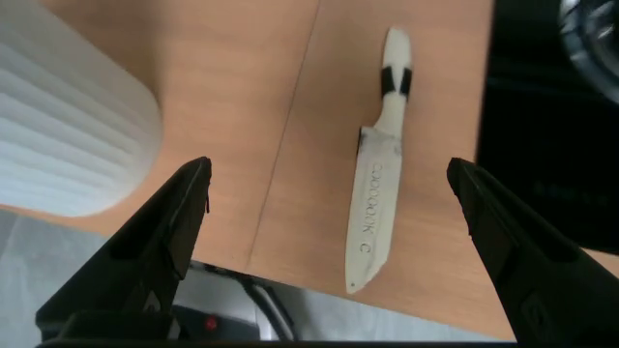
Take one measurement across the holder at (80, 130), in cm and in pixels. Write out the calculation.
True size ≈ 16.9 cm
Edges: (80, 35), (80, 215)
Size in the image = 215 - 35 = 180 px
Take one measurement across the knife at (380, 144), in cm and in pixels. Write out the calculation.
True size ≈ 28.7 cm
Edges: (362, 287), (396, 29)
Size in the image = √((396 - 362)² + (287 - 29)²) = 260 px
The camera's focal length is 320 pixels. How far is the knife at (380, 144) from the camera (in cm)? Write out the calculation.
Depth = focal length · true size / size in the image = 320 · 28.7 / 260 = 35.3 cm
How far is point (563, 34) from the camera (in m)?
0.364
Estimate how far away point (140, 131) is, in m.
0.314
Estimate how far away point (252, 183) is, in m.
0.346
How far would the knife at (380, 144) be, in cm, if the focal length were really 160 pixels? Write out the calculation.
Depth = focal length · true size / size in the image = 160 · 28.7 / 260 = 17.7 cm
